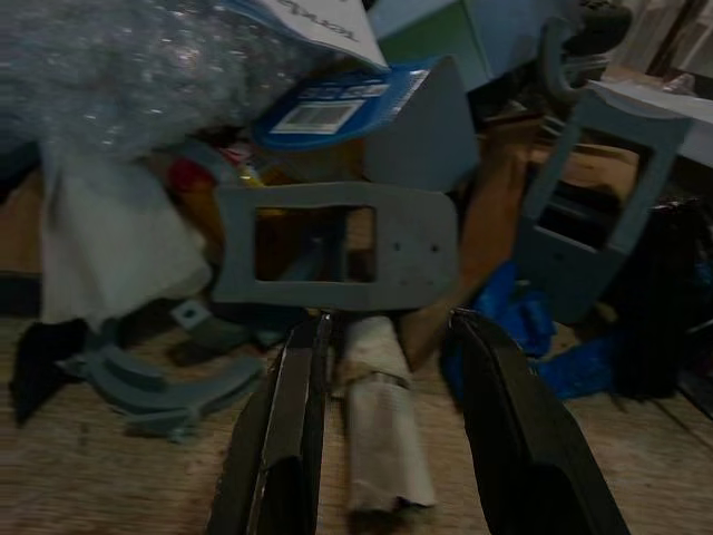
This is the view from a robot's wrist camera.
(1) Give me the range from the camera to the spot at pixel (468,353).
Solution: 0.096 metres.
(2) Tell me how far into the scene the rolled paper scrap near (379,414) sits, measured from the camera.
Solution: 0.152 metres.
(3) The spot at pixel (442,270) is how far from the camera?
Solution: 0.173 metres.
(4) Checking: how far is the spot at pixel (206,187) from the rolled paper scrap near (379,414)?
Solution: 0.102 metres.
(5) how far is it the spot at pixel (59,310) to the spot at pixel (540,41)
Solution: 0.239 metres.
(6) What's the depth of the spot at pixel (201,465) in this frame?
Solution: 0.141 metres.
